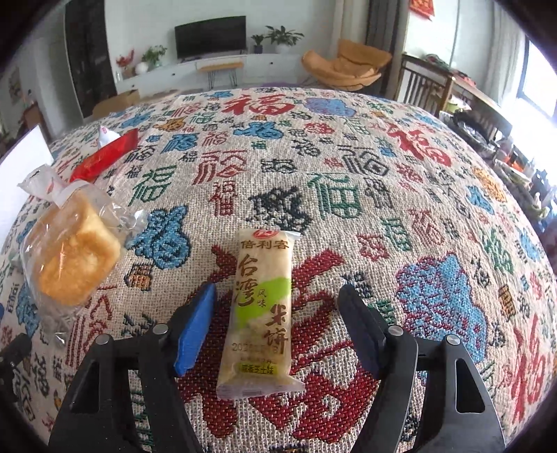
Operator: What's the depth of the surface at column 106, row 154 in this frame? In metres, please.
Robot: 0.174
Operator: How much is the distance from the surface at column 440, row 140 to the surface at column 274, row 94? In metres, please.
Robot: 0.336
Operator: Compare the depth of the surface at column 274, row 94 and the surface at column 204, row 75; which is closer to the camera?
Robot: surface at column 274, row 94
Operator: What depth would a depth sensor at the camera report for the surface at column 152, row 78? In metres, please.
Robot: 1.839
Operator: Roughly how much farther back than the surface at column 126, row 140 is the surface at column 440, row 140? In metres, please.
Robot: 0.109
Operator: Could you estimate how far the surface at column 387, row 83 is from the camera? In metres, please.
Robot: 1.681
